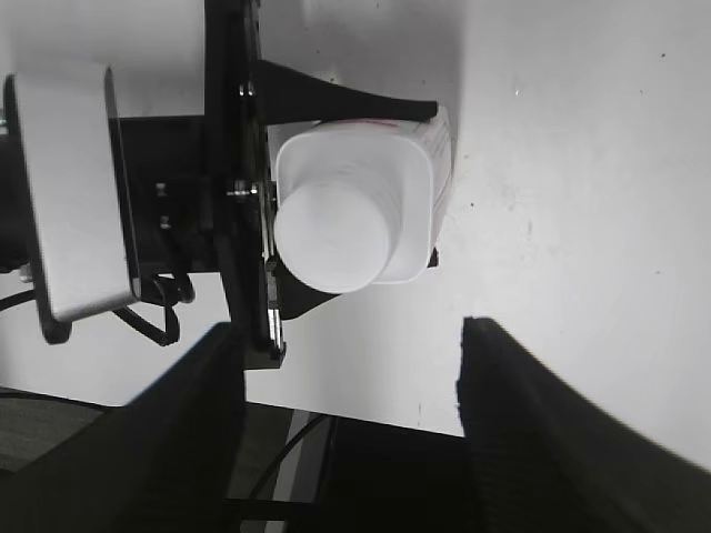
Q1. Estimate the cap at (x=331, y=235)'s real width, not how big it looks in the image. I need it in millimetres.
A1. 37 mm

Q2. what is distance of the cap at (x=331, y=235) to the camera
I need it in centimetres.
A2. 16.8 cm

